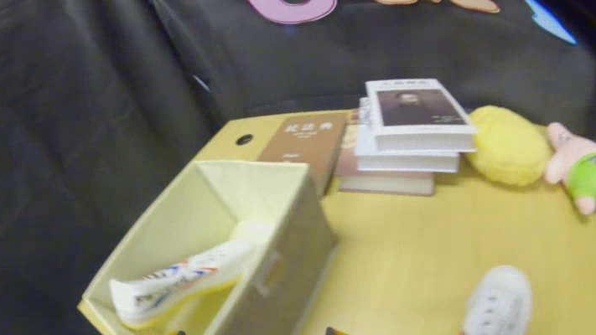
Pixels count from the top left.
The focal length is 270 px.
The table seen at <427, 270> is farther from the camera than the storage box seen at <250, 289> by 126 mm.
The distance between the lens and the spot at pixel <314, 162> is 543 mm.
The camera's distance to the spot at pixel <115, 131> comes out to 758 mm.
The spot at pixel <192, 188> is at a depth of 378 mm.
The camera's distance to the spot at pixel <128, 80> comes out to 809 mm.
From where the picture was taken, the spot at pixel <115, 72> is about 747 mm away.
